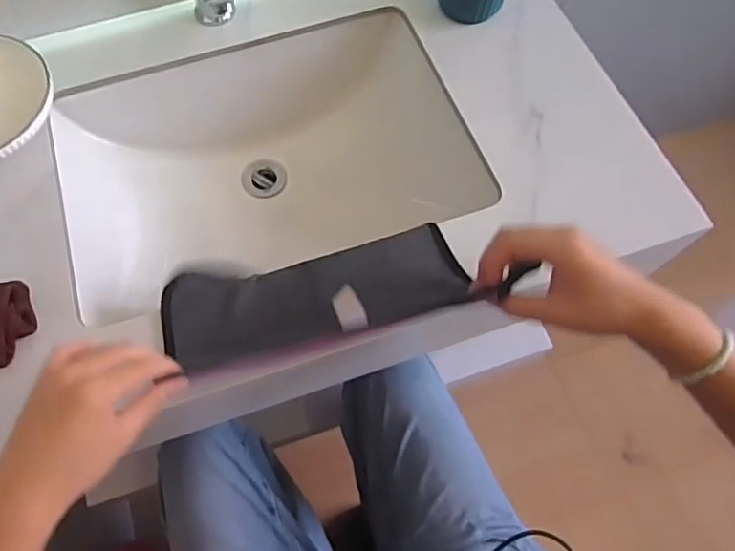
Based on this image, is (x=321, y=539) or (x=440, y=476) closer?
(x=440, y=476)

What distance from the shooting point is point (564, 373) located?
4.502 feet

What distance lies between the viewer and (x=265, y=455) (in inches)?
31.77

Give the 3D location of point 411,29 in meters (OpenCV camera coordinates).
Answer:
(0.052, -0.301, 0.676)

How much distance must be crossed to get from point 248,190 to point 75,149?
8.79 inches

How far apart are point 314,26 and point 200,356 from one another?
460 mm

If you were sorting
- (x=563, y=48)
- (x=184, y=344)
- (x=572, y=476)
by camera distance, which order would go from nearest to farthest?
(x=184, y=344) → (x=563, y=48) → (x=572, y=476)

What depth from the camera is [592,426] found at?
53.75 inches

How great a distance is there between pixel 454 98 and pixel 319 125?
20.8cm

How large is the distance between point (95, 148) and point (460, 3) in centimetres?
46.5

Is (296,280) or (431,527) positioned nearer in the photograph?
(296,280)

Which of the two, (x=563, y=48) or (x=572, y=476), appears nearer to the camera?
(x=563, y=48)

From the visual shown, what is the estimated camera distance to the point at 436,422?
738mm

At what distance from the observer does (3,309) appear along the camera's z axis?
479 millimetres

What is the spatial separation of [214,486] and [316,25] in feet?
2.007

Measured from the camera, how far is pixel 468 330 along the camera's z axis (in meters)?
0.839

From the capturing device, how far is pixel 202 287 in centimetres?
51.4

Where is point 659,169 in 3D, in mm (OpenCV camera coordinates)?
(305, -113, 613)

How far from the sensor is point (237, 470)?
0.741 meters

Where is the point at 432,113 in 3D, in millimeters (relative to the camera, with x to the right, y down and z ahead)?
(74, -190, 651)

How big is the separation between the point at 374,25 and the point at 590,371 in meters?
0.971

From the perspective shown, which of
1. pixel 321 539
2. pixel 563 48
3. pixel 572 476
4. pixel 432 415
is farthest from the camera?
pixel 572 476

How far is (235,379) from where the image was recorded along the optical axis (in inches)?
19.14
